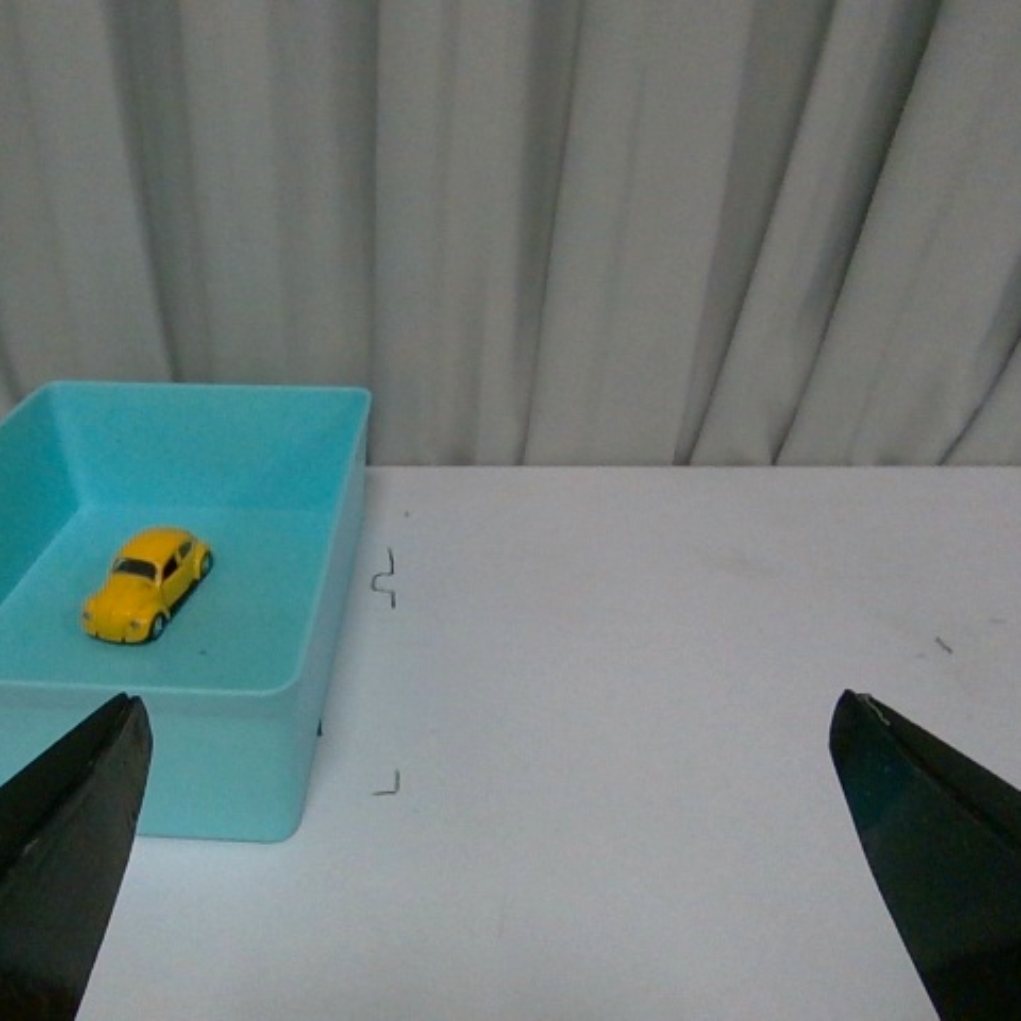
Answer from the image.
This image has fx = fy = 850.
Q1. Does the toy seen at <158, 564> measure less than 27 millimetres from side to side? Answer yes or no.
A1. no

Q2. The toy seen at <158, 564> — depth?
A2. 502 millimetres

Q3. Measure longest side of the toy seen at <158, 564>.
A3. 81 millimetres

